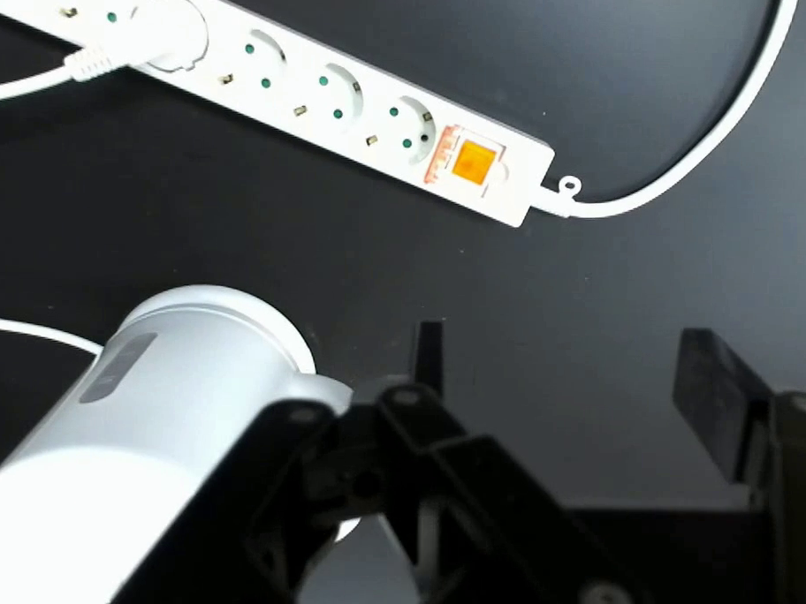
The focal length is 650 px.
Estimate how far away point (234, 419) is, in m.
0.327
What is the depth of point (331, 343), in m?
0.443
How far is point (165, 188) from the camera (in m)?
0.399
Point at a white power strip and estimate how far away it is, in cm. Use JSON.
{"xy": [269, 72], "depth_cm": 34.6}
